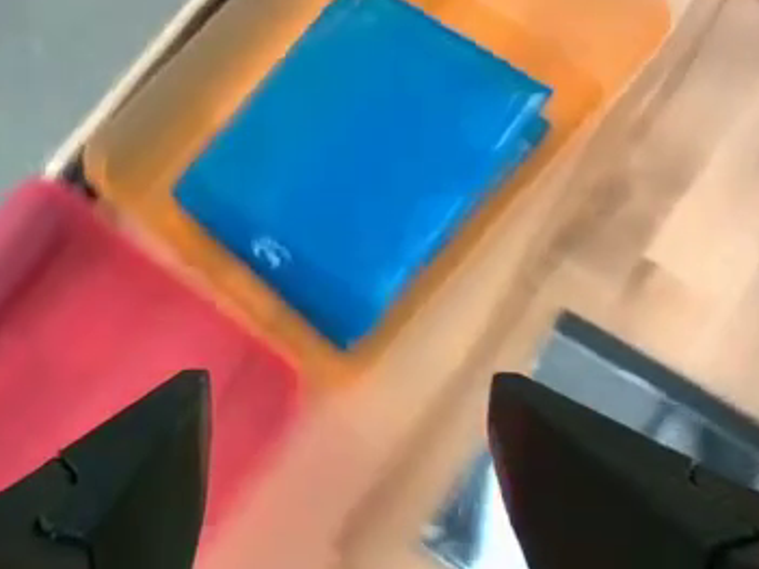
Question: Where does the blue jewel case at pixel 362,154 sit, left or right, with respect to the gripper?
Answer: right

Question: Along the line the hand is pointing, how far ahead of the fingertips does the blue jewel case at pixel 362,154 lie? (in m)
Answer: 0.288 meters

